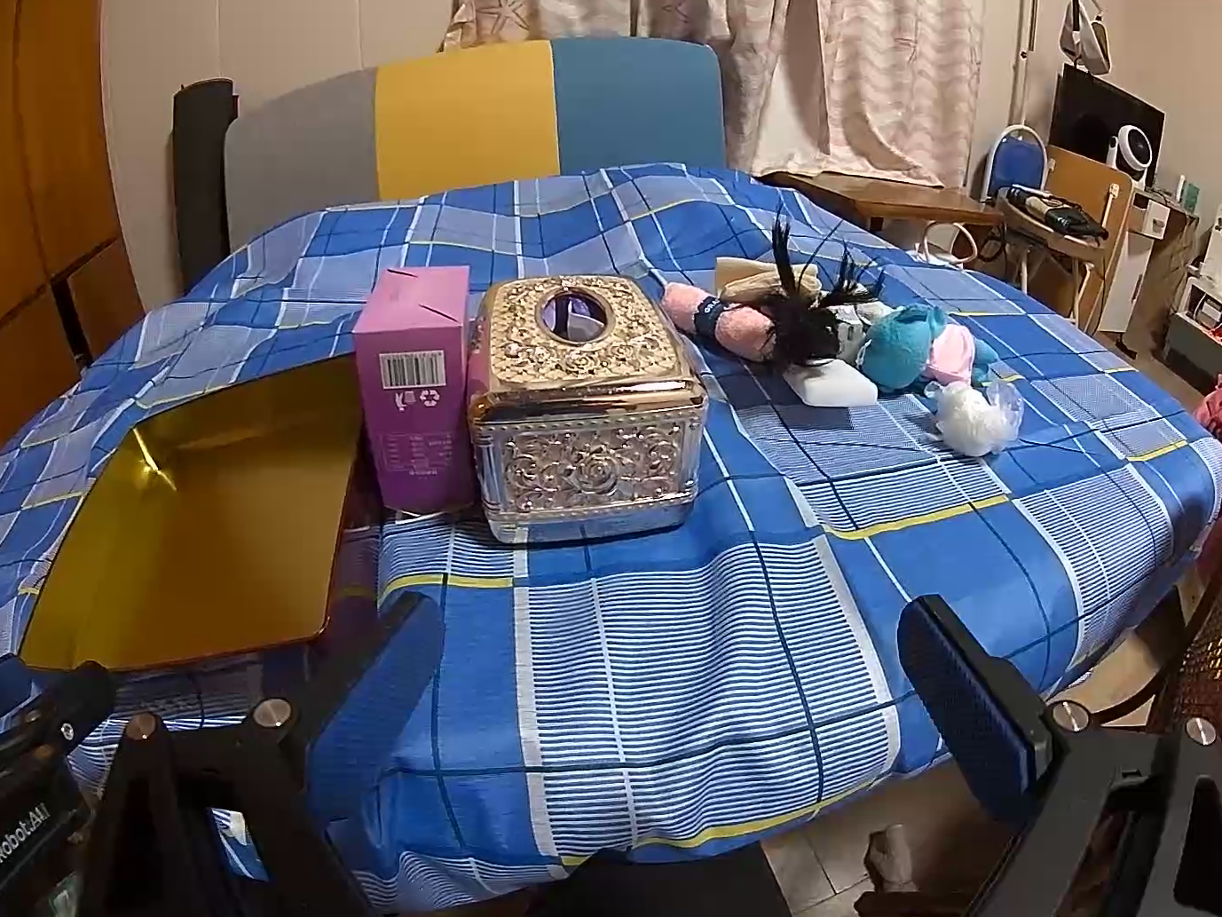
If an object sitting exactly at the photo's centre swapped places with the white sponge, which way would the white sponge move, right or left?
left
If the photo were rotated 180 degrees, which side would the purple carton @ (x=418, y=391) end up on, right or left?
right
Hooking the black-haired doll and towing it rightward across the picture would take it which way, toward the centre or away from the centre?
away from the centre
